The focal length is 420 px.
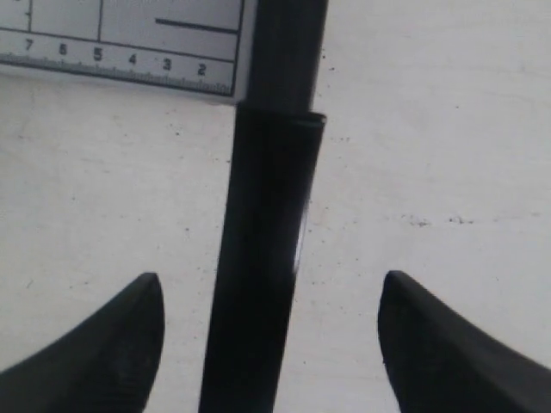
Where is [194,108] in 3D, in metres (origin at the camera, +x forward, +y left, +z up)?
(0.164, 0.031, 0.031)

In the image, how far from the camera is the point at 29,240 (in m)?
0.175

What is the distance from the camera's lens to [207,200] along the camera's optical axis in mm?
170

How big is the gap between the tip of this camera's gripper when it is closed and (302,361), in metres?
0.074

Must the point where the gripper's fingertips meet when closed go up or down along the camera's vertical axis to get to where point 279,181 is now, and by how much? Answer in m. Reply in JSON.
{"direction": "up", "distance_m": 0.033}

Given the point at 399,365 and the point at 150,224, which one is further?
the point at 150,224

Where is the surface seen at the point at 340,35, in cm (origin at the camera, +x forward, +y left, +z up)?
(15.8, -2.5, 5.7)

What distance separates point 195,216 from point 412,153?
0.089m

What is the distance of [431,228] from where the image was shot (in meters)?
0.169

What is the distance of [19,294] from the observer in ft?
0.588

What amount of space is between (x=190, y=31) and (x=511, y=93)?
11.9 cm

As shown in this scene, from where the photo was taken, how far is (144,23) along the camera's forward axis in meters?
0.123

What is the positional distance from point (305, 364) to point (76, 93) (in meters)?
0.143

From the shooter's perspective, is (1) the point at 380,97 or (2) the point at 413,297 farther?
(1) the point at 380,97

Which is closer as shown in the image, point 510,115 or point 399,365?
point 399,365

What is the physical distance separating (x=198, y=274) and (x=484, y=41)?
141 millimetres

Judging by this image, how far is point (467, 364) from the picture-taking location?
0.073m

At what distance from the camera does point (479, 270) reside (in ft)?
0.562

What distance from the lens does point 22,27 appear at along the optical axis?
12.4cm

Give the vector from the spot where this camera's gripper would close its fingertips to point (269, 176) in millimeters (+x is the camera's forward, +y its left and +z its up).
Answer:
(-30, 1, 34)

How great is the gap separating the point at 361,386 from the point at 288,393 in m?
0.031

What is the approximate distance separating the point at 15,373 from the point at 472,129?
0.158 m

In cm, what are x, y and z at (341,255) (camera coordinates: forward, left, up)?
(17.2, -2.7, -2.7)

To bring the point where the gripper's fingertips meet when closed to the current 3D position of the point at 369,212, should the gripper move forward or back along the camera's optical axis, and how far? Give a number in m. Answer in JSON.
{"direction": "forward", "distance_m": 0.049}

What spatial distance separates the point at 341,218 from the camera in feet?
0.556
